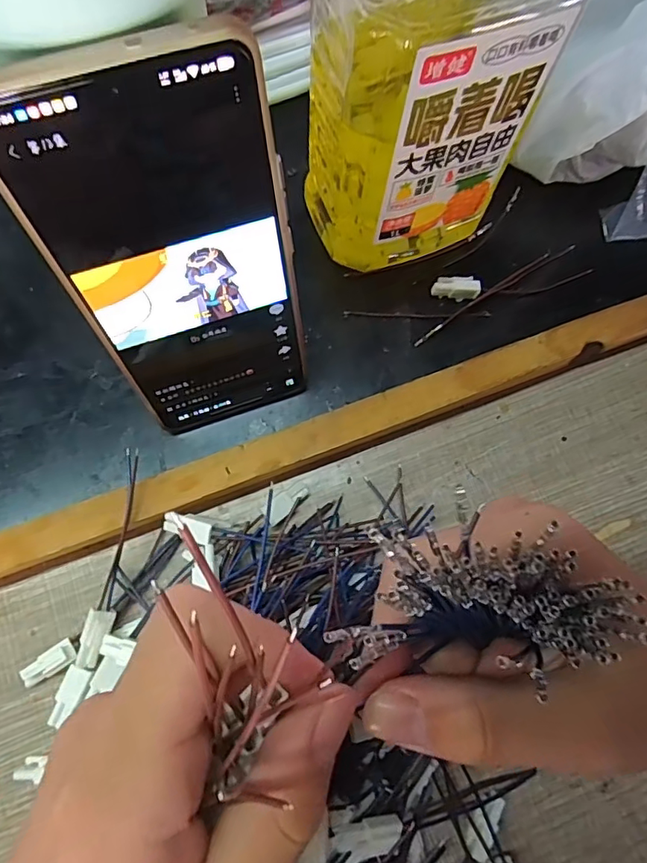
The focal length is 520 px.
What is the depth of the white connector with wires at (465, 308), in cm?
29.5
